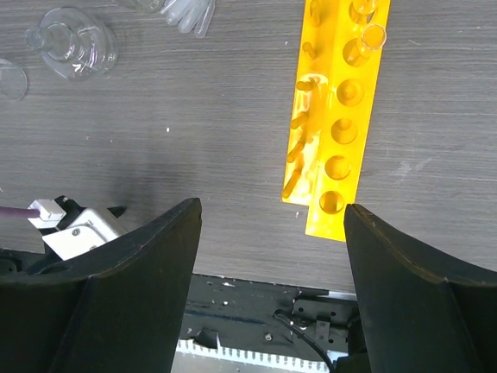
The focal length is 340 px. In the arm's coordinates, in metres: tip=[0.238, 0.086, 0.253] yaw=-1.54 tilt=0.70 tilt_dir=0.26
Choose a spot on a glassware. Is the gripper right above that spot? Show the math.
Glassware: pixel (75, 45)
Going straight down, the gripper lands at: (314, 145)
Error right in the image ≈ -0.243 m
Error up in the image ≈ 0.103 m
Image right, in the arm's axes = (cos(yaw), sin(yaw)) = (cos(-1.54), sin(-1.54)) = (0.031, -1.000)
Image up, in the arm's axes = (-sin(yaw), cos(yaw)) = (1.000, 0.031)
Move = error right × image right + error up × image up = -0.243 × (0.031, -1.000) + 0.103 × (1.000, 0.031) = (0.095, 0.246) m
New position = tip + move = (0.238, 0.086) + (0.095, 0.246) = (0.333, 0.332) m
Distance to move = √(0.095² + 0.246²) = 0.264 m
Lined up (within 0.02 m)? 0.264 ≥ 0.02, so no
